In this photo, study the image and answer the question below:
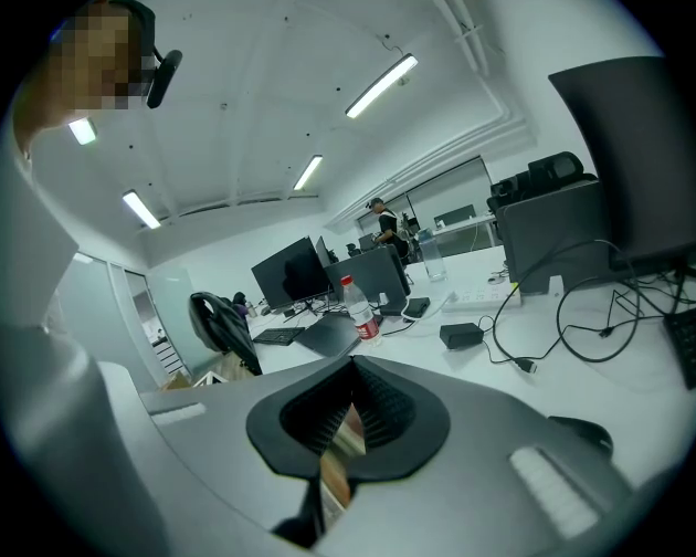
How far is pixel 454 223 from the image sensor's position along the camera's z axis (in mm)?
2711

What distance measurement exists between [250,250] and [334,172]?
3130 millimetres

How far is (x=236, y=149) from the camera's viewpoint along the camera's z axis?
80.25 inches

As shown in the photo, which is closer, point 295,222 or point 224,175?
point 224,175

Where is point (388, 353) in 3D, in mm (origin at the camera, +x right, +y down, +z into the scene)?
(108, 202, 421)

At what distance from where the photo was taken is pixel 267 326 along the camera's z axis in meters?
1.19

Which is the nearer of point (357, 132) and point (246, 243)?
point (357, 132)

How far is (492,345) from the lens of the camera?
270 millimetres

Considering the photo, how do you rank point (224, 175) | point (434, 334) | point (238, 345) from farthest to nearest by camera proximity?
1. point (224, 175)
2. point (238, 345)
3. point (434, 334)

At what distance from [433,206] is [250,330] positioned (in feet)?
12.44

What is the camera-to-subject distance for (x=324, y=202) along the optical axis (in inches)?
203.74

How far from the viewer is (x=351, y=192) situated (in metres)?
4.19

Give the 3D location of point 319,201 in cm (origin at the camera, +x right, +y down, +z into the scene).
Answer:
(-95.8, -257.9, 523.8)

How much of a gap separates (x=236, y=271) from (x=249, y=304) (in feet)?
7.44

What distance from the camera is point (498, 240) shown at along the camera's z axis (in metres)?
2.11

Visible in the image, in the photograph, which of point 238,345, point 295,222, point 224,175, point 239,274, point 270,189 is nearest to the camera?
point 238,345

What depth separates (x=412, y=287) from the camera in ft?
2.61

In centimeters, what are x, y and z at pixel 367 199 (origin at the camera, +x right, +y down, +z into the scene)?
(45.3, -187.9, 369.2)

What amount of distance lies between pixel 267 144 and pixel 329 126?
3.962ft

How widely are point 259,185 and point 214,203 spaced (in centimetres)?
118.4

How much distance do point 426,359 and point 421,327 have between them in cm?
13.8

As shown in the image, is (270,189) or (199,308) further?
(270,189)

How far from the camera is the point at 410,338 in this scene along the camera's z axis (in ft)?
1.44
